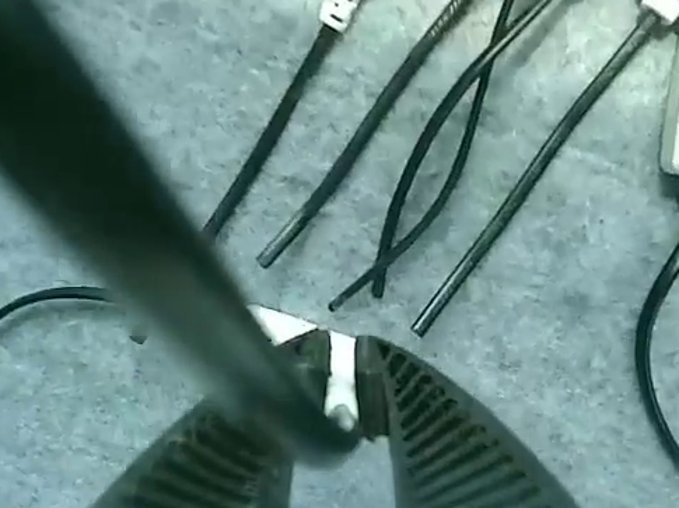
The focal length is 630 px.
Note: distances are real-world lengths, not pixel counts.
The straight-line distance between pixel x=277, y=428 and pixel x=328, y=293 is 0.127 m.
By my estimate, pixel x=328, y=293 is 0.230 m from the camera.
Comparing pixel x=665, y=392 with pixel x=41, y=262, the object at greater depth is pixel x=41, y=262.
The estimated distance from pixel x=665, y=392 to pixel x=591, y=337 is 0.031 m.
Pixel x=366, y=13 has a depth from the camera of 0.215 m.
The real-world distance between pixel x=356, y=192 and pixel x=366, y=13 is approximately 0.061 m.
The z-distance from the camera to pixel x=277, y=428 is 0.103 m.
